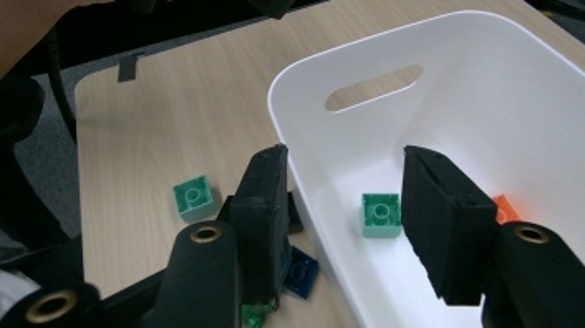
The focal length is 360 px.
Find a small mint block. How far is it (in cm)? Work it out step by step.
Position in the image: (381, 204)
Edges: (381, 194), (381, 237)
Size in the image = 237 - 194 = 43 px
Real size ≈ 3.6 cm
Depth = focal length * real size / size in the image = 360 * 3.6 / 43 = 30.1 cm
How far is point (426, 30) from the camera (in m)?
0.251
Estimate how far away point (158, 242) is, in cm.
32.3
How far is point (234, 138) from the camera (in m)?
0.385
